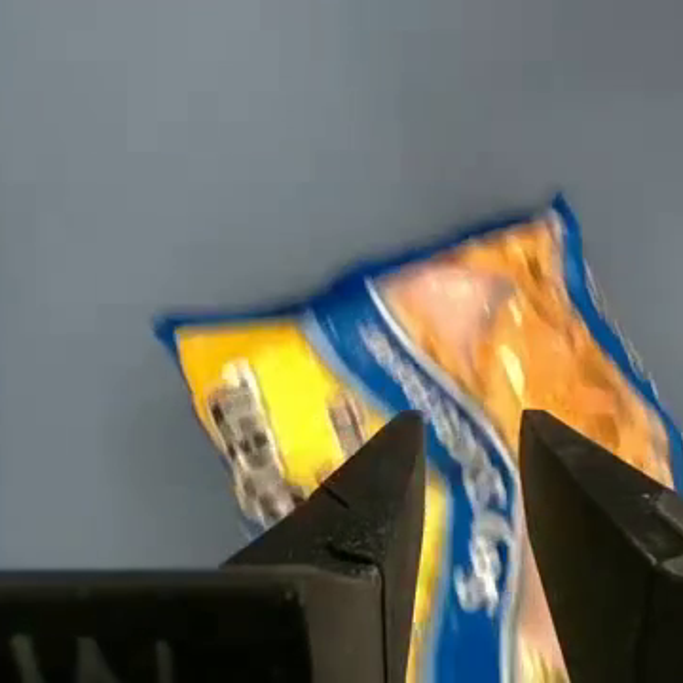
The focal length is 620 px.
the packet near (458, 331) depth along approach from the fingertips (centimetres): 5
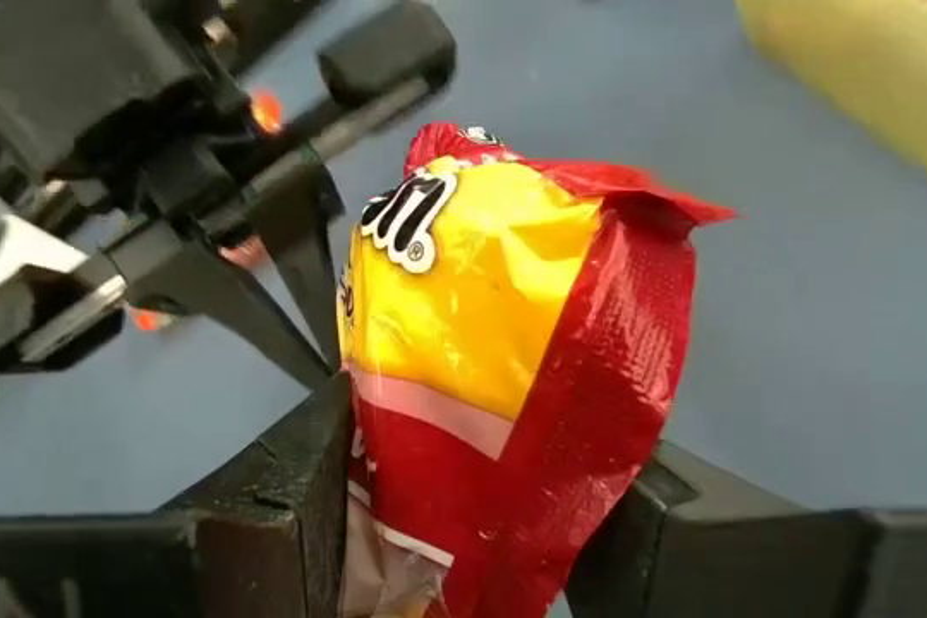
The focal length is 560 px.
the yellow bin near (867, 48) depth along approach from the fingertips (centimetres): 7
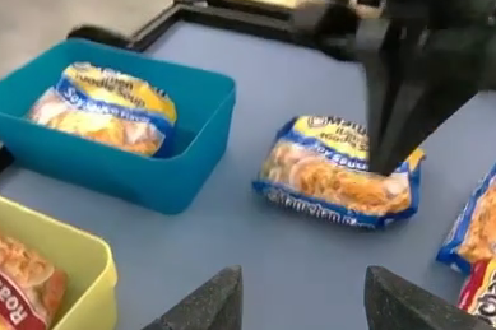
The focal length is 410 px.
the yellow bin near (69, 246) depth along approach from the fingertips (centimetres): 13
